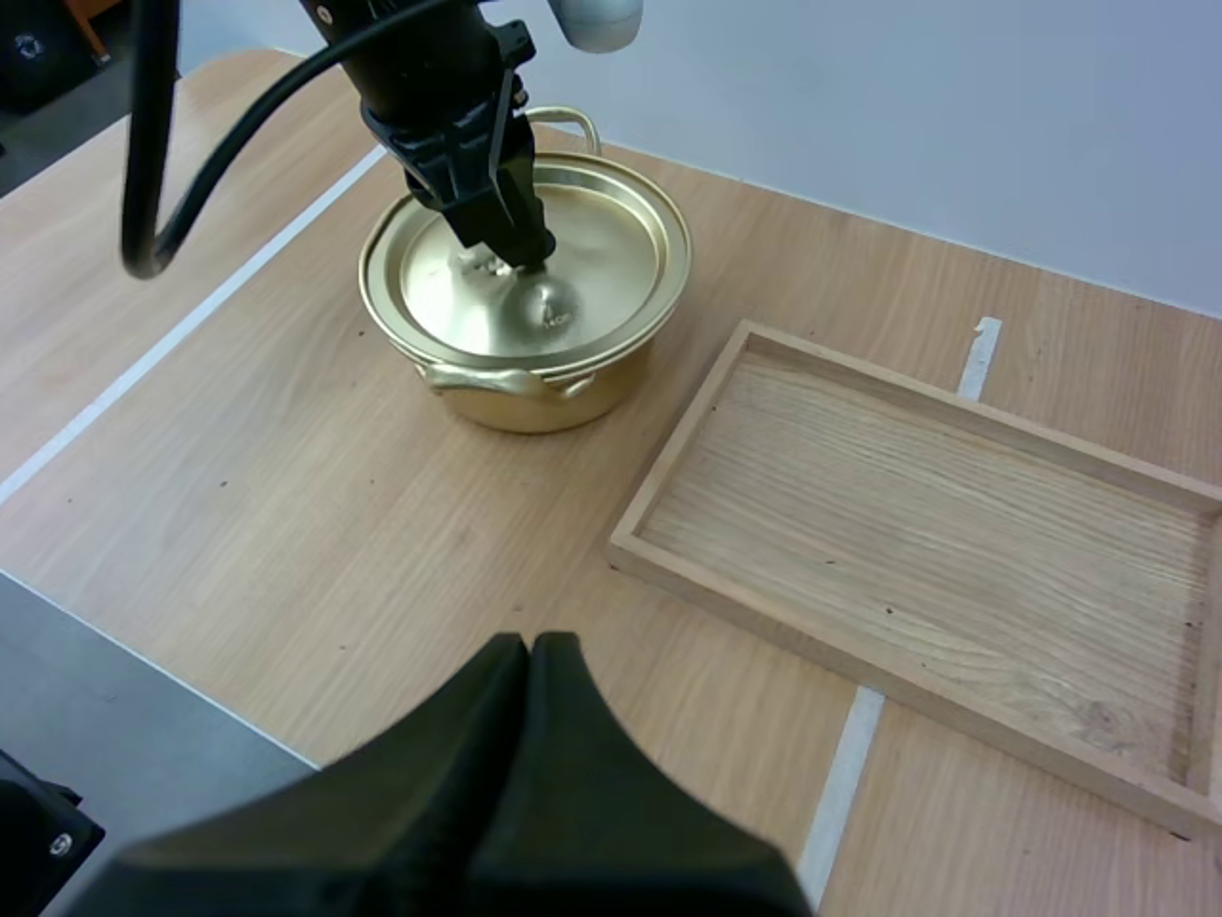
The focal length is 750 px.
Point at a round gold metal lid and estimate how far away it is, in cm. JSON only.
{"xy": [447, 300], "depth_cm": 36.6}
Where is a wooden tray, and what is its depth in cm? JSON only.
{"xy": [1016, 577], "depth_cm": 34.5}
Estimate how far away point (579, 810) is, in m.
0.063
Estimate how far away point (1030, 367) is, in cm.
42.4
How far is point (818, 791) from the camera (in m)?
0.303
